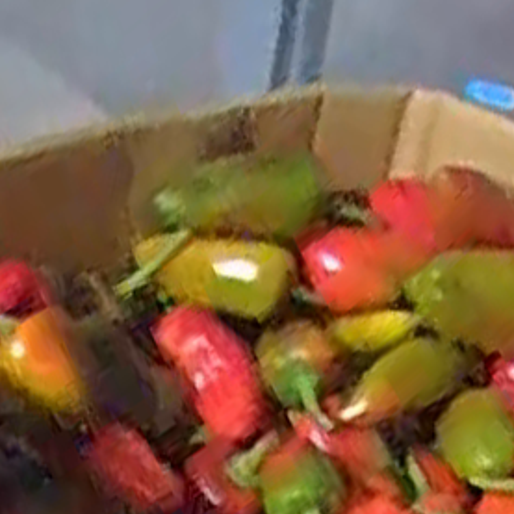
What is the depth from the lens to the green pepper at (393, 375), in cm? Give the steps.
Edges: (337, 420), (459, 349)
True size across the line of sight ≈ 6.4 cm
Size in pixels = √((459 − 337)² + (420 − 349)²) = 141 px
Focal length ≈ 1410 px
Distance from the camera = focal length × true size ÷ size in pixels = 1410 × 6.4 ÷ 141 = 64.0 cm
